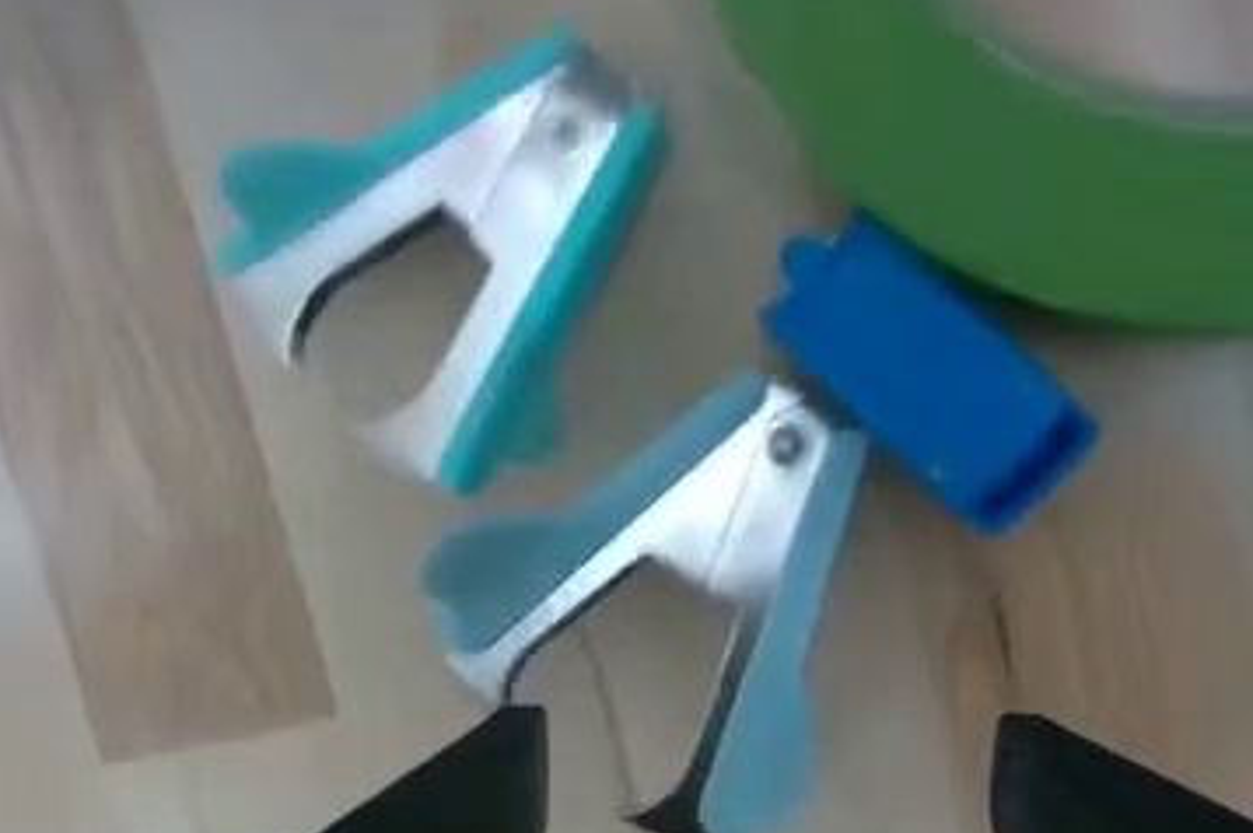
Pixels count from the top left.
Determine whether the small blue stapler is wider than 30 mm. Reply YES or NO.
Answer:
NO
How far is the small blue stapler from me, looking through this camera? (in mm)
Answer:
120 mm
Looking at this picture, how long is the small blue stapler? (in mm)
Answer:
40 mm
